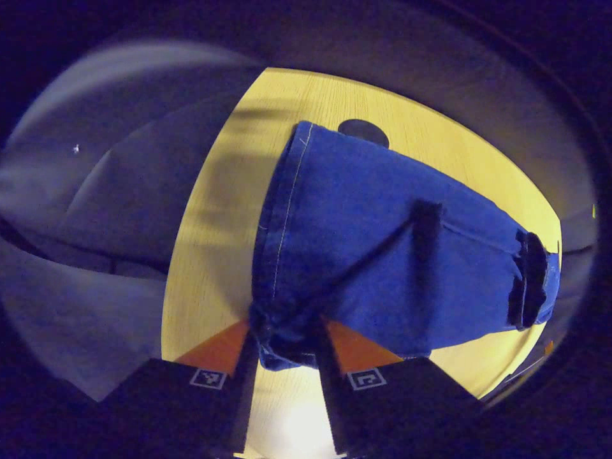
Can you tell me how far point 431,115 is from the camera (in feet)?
0.578

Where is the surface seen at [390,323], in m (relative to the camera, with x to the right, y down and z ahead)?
(0.063, 0.076, 0.125)

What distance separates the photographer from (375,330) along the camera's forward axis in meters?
0.123

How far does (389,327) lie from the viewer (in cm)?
12.4

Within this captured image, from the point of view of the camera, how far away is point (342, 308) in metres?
0.123

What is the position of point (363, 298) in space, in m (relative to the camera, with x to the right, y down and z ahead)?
(0.039, 0.052, 0.127)

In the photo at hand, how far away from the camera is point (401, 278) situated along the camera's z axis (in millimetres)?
135

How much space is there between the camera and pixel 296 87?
15.7cm

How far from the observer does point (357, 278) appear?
0.416 ft

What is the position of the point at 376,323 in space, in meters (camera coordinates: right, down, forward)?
(0.051, 0.075, 0.124)

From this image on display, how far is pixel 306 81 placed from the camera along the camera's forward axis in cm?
16.0

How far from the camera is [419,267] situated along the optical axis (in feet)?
0.439
